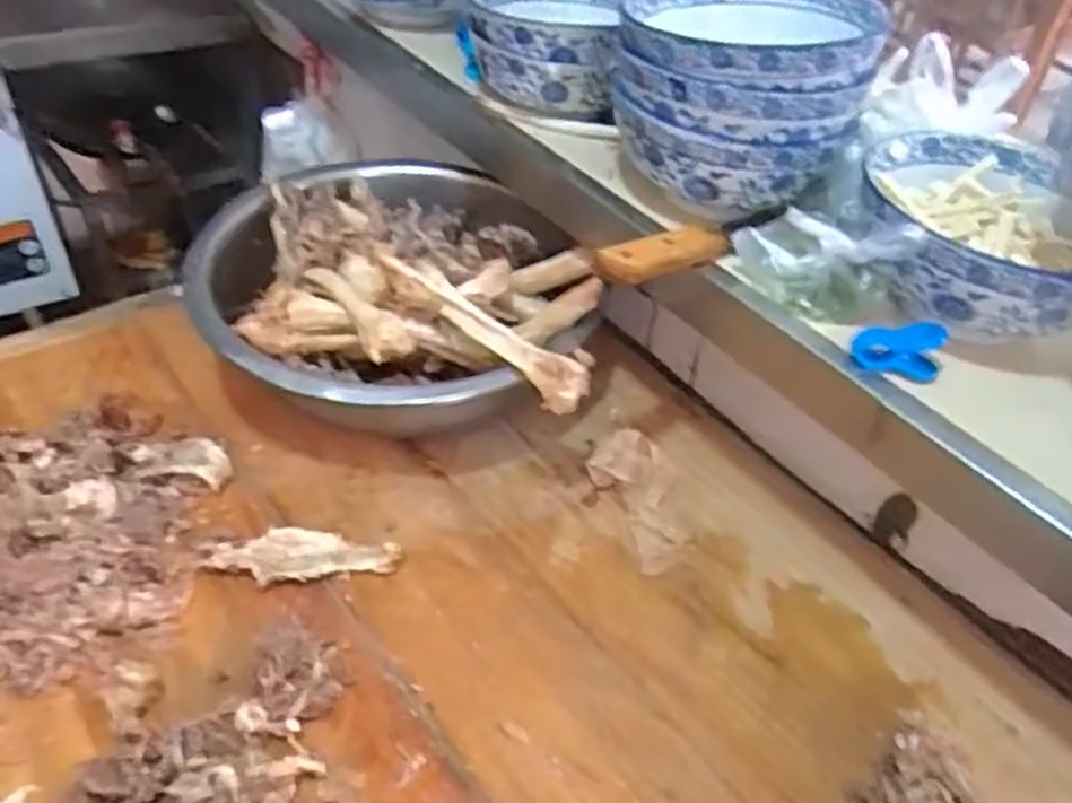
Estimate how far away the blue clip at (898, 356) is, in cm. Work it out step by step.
Endpoints: (849, 347), (944, 346)
Actual span ≈ 6.3 cm
Span in pixels = √((944 − 849)² + (347 − 346)²) = 95 px
Focal length ≈ 850 px
Depth = focal length × actual span ÷ span in pixels = 850 × 6.3 ÷ 95 = 56.4 cm
